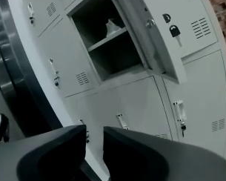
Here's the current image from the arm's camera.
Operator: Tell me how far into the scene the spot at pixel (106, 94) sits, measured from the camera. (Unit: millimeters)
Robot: 594
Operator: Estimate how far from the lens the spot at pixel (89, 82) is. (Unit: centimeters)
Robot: 60.1
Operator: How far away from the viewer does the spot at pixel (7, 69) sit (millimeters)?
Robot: 606
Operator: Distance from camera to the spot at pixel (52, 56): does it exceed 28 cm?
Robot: yes
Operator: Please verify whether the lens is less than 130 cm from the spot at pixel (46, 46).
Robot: yes
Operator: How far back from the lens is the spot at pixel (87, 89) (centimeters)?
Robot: 62.6
